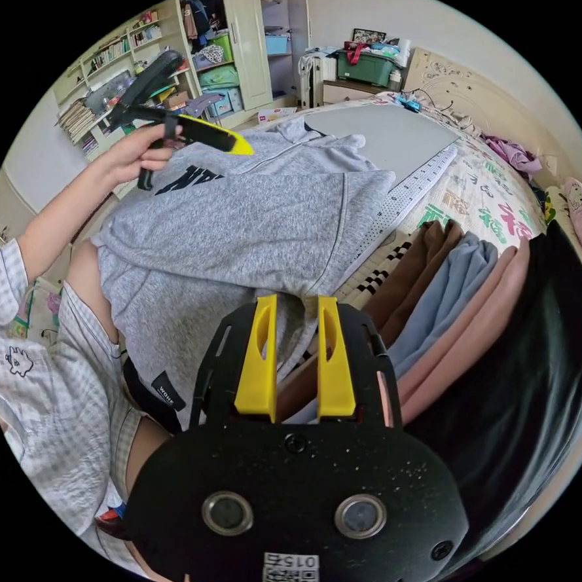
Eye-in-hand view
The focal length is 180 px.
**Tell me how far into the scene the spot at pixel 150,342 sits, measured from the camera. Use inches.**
8.5 inches

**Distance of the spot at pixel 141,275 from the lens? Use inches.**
9.9 inches

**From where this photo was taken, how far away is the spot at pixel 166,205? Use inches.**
12.2 inches

